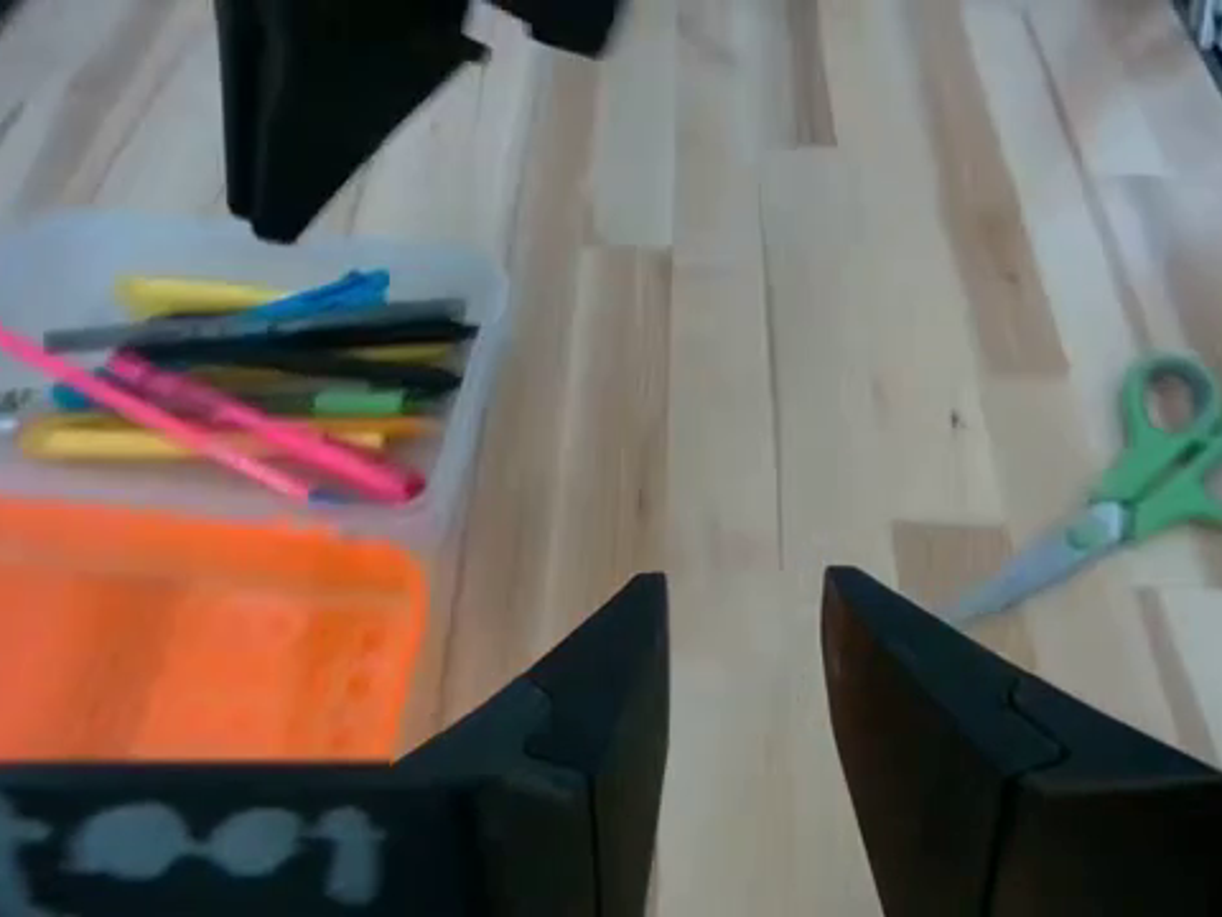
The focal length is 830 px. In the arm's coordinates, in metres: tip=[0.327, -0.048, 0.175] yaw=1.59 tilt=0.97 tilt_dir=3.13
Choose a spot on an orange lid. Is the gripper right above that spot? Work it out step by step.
Orange lid: at (90, 632)
Where the gripper would land: (690, 863)
Gap right in the image: about -0.210 m
Gap up in the image: about 0.070 m
Image right, in the arm's axes = (cos(yaw), sin(yaw)) = (cos(1.59), sin(1.59)) = (-0.019, 1.000)
Image up, in the arm's axes = (-sin(yaw), cos(yaw)) = (-1.000, -0.019)
Move = gap right * image right + gap up * image up = -0.210 * (-0.019, 1.000) + 0.070 * (-1.000, -0.019) = (-0.066, -0.211) m
New position = tip + move = (0.327, -0.048) + (-0.066, -0.211) = (0.261, -0.259) m
Distance to move = sqrt((-0.066)^2 + (-0.211)^2) = 0.221 m
Lined up (within 0.02 m)? 0.221 >= 0.02, so no
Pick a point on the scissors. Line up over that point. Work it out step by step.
Scissors: at (1151, 495)
Where the gripper would land: (690, 863)
Gap right in the image: about 0.182 m
Gap up in the image: about 0.129 m
Image right, in the arm's axes = (cos(yaw), sin(yaw)) = (cos(1.59), sin(1.59)) = (-0.019, 1.000)
Image up, in the arm's axes = (-sin(yaw), cos(yaw)) = (-1.000, -0.019)
Move = gap right * image right + gap up * image up = 0.182 * (-0.019, 1.000) + 0.129 * (-1.000, -0.019) = (-0.132, 0.180) m
New position = tip + move = (0.327, -0.048) + (-0.132, 0.180) = (0.195, 0.132) m
Distance to move = sqrt((-0.132)^2 + 0.180^2) = 0.223 m
Lined up before the move (within 0.02 m)? 0.223 >= 0.02, so no
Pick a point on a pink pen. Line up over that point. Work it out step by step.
Pink pen: at (309, 447)
Where the gripper would land: (690, 863)
Gap right in the image: about -0.141 m
Gap up in the image: about 0.135 m
Image right, in the arm's axes = (cos(yaw), sin(yaw)) = (cos(1.59), sin(1.59)) = (-0.019, 1.000)
Image up, in the arm's axes = (-sin(yaw), cos(yaw)) = (-1.000, -0.019)
Move = gap right * image right + gap up * image up = -0.141 * (-0.019, 1.000) + 0.135 * (-1.000, -0.019) = (-0.132, -0.144) m
New position = tip + move = (0.327, -0.048) + (-0.132, -0.144) = (0.195, -0.192) m
Distance to move = sqrt((-0.132)^2 + (-0.144)^2) = 0.195 m
Lined up before the move (within 0.02 m)? 0.195 >= 0.02, so no
